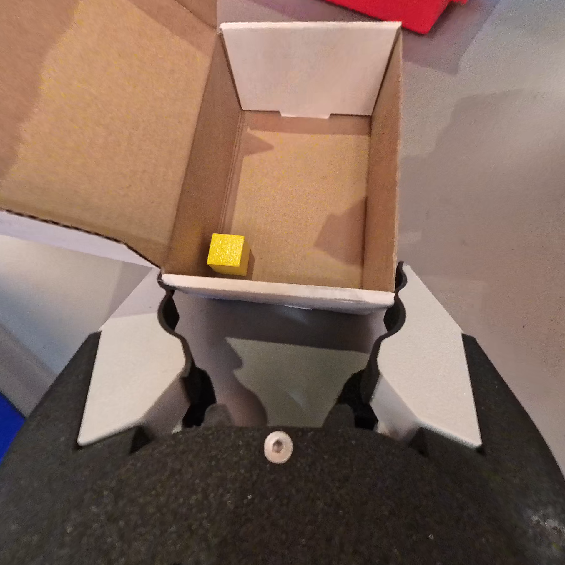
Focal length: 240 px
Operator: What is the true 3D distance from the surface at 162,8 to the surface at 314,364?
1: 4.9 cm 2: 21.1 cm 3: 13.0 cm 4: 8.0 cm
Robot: 2: 21.1 cm
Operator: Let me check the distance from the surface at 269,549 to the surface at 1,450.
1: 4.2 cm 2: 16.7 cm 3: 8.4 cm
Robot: 2: 16.7 cm
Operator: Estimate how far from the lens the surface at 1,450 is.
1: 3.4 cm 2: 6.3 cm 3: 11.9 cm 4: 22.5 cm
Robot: 3: 11.9 cm
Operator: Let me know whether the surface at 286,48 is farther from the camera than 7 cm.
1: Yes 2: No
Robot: 1: Yes
